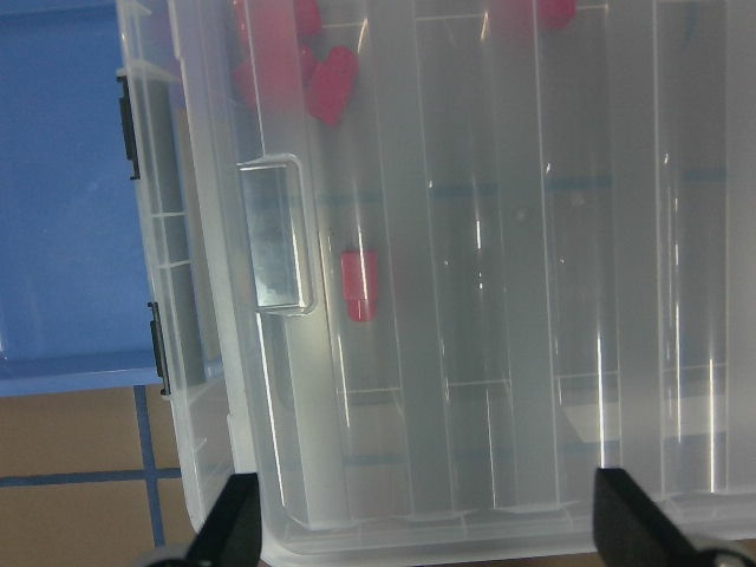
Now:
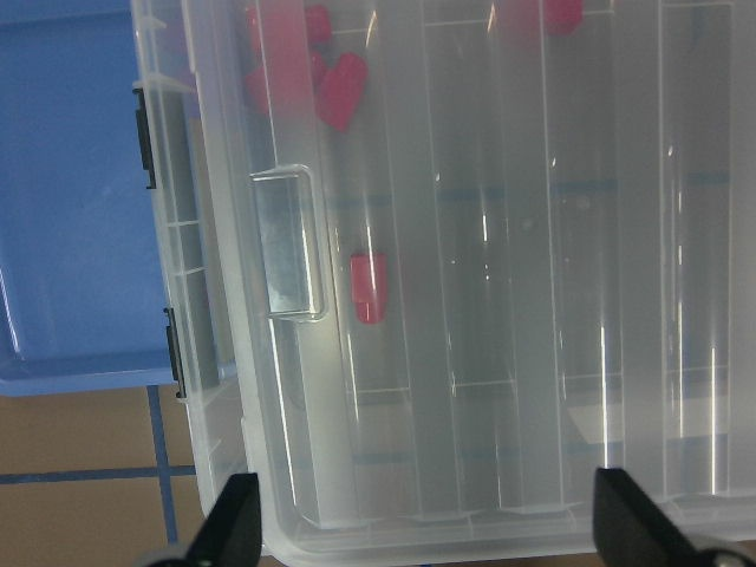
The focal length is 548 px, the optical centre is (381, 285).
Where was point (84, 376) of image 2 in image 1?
[69, 376]
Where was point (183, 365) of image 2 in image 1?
[168, 361]
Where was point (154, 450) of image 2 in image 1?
[141, 452]
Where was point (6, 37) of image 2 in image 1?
out of view
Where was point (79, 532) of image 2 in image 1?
[64, 536]
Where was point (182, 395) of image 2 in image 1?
[167, 392]
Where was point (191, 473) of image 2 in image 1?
[178, 475]
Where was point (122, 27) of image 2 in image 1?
[110, 20]
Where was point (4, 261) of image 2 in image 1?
out of view
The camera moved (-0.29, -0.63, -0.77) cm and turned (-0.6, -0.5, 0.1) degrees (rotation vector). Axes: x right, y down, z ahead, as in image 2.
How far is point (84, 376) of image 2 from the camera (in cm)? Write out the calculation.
Match in image 1: (69, 376)
Lens distortion: small
With the camera's turn undone = (69, 376) rotated by (0.6, 0.5, -0.1) degrees = (76, 370)
Disparity in x = 76 - 84 = -8 px, too small to triangulate
Estimated depth ≈ 47.2 cm
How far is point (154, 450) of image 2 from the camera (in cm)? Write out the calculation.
Match in image 1: (141, 452)
Lens distortion: small
With the camera's turn undone = (141, 452) rotated by (0.6, 0.5, -0.1) degrees = (148, 446)
Disparity in x = 148 - 154 = -6 px, too small to triangulate
Estimated depth ≈ 50.5 cm
